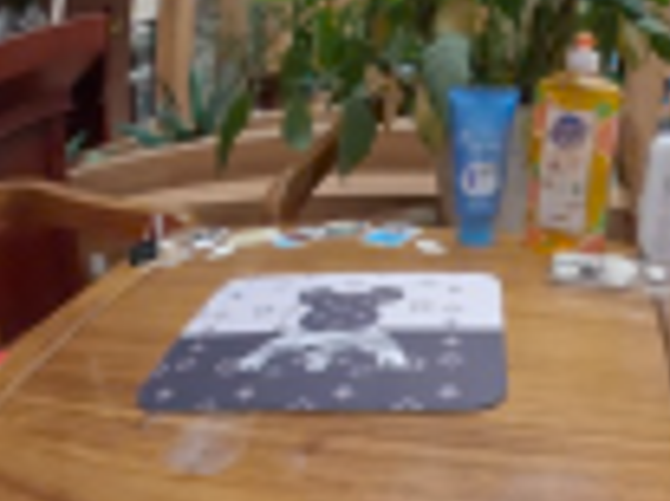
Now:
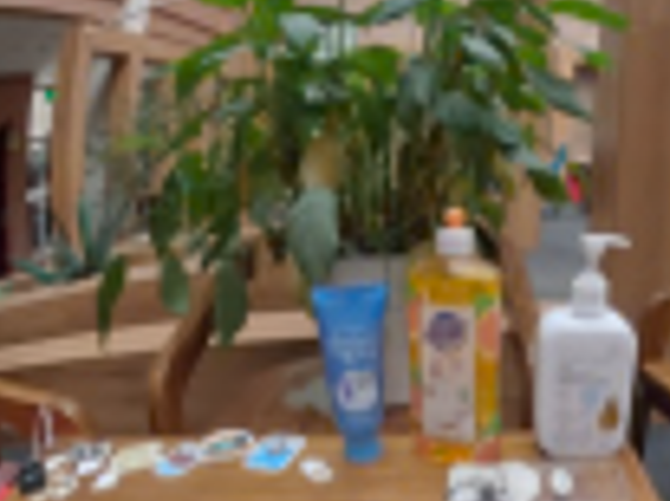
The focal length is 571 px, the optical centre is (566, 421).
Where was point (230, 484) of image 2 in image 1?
[346, 252]
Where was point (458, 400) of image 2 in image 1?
[571, 193]
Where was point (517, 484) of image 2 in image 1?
[615, 268]
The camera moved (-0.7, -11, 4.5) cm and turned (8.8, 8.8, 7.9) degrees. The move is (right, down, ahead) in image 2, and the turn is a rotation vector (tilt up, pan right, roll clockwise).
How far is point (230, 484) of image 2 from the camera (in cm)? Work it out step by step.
In image 1: (346, 252)
Lens distortion: too large to triangulate
Estimated depth ≈ 45.1 cm
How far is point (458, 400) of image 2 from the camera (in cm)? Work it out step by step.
In image 1: (571, 193)
Lens distortion: too large to triangulate
Estimated depth ≈ 48.5 cm
